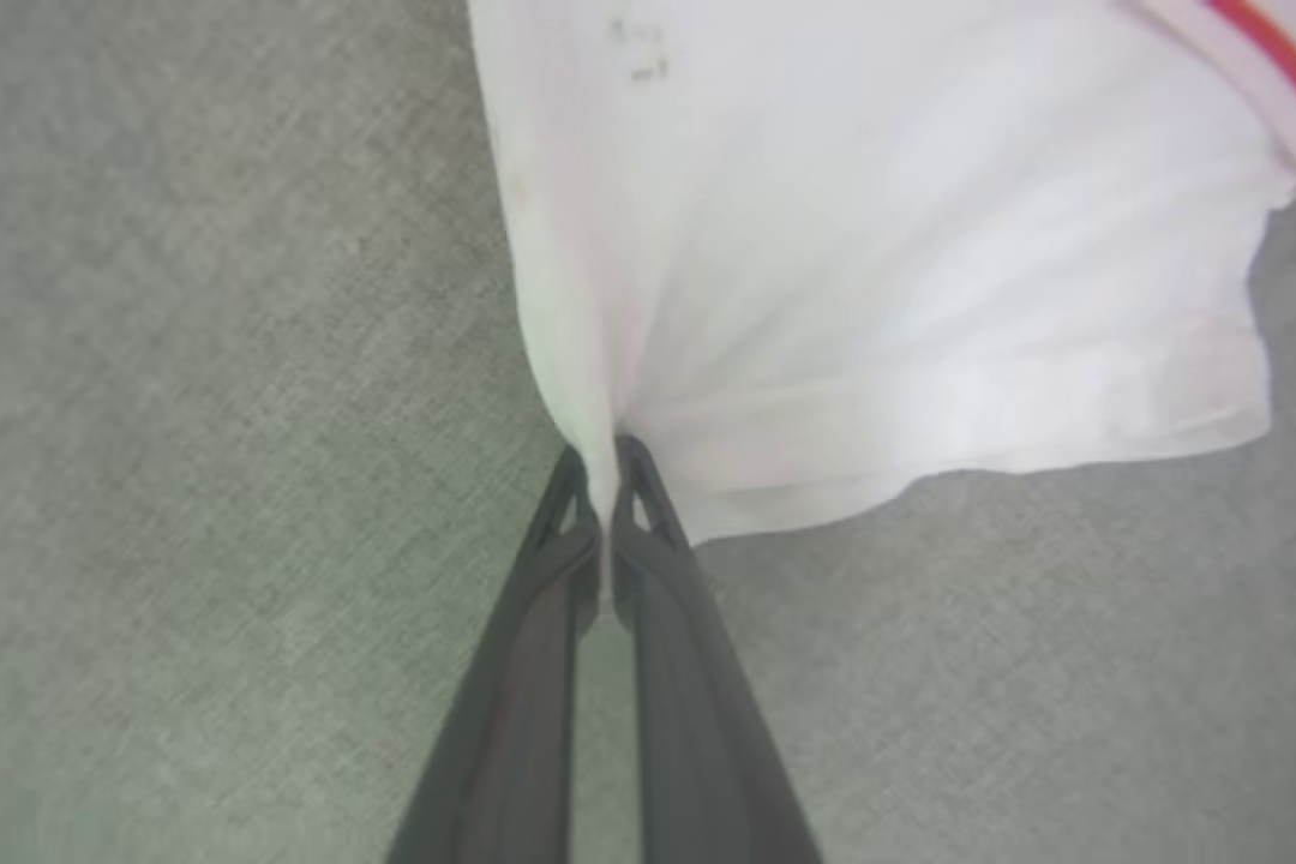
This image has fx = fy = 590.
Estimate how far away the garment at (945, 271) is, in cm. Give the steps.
Real span ≈ 12.4 cm
Edges: (515, 271), (1247, 271)
Span in the image = 1247 − 515 = 732 px
Distance from the camera = focal length × real span ÷ span in the image = 590 × 12.4 ÷ 732 = 10.0 cm
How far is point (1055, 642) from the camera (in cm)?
11.4
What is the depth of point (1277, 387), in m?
0.100
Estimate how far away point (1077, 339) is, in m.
0.098
